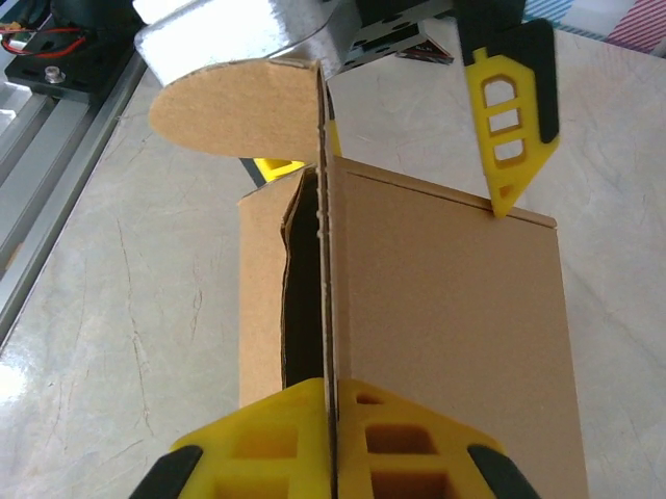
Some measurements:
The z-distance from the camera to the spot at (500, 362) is 14.9cm.
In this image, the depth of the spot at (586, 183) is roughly 40.2cm.
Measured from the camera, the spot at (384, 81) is 42.1cm away.
